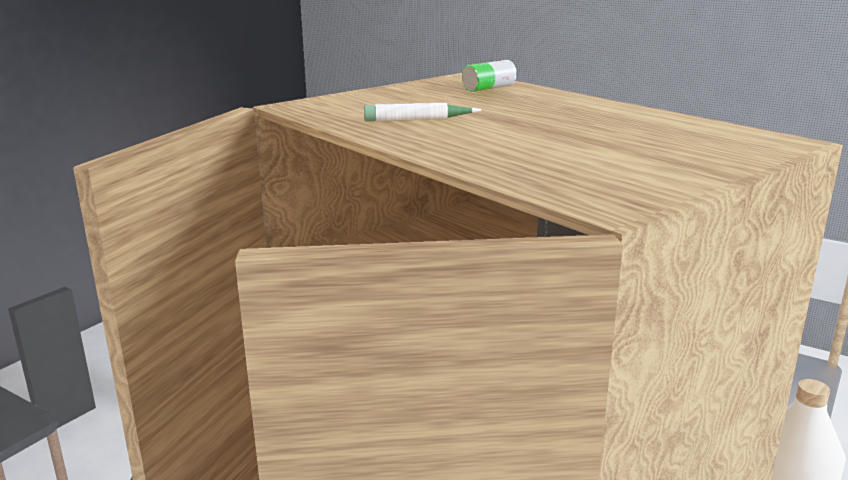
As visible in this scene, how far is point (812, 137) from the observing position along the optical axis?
118.24 inches

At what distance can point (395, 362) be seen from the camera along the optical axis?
406 millimetres

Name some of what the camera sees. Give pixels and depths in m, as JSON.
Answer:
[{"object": "battery", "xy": [488, 75], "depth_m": 0.741}]

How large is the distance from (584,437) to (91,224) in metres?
0.36

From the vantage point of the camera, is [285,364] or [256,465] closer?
[285,364]

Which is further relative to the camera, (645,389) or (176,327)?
(176,327)

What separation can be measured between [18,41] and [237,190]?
2.75 m

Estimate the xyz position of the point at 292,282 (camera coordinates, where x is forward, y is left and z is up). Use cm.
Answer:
(38.3, 6.7, -2.2)

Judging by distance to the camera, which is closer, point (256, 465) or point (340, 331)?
point (340, 331)

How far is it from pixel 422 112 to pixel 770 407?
0.38m

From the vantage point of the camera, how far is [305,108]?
68.5 cm

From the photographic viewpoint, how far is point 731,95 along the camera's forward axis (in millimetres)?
3117

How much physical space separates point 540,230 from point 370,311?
0.21 metres

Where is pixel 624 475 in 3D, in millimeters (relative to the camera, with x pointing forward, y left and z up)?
(487, -129, -152)

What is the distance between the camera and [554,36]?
135.83 inches

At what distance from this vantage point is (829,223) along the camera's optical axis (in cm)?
307.3

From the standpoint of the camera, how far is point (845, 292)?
7.214ft

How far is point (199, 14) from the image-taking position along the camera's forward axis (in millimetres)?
3626
